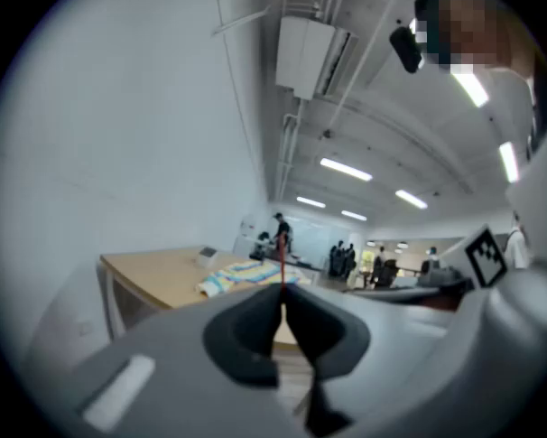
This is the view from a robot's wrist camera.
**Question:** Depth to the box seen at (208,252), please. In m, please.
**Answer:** The camera is 0.80 m from the box seen at (208,252).

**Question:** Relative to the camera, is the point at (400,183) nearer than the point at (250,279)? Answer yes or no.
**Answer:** No

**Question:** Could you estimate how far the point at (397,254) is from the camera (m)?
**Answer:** Close to 4.22 m.

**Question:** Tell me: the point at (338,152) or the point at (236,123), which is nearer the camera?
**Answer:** The point at (236,123) is closer.

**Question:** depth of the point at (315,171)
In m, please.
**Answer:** 4.11 m, roughly.

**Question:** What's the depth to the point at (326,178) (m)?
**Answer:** 4.30 m.

